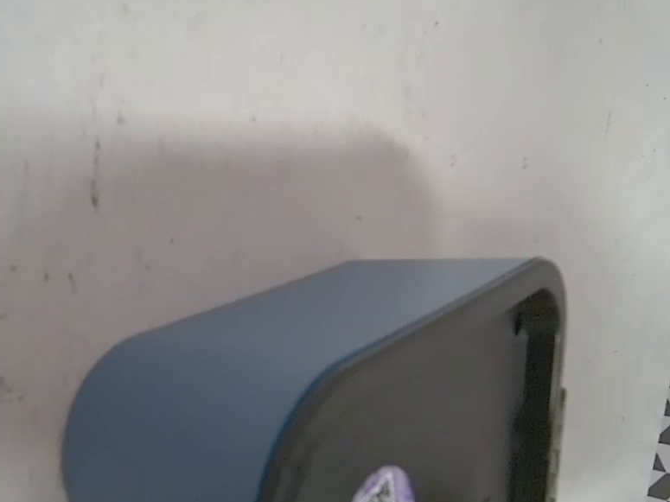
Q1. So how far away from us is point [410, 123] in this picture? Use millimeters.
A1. roughly 166 millimeters

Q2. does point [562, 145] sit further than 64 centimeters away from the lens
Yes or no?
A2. no

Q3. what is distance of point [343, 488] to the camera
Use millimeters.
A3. roughly 84 millimeters

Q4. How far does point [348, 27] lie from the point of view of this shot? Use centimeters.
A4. roughly 13.8 centimeters

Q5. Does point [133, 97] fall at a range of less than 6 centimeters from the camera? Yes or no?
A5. no

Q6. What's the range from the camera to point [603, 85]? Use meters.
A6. roughly 0.309 meters

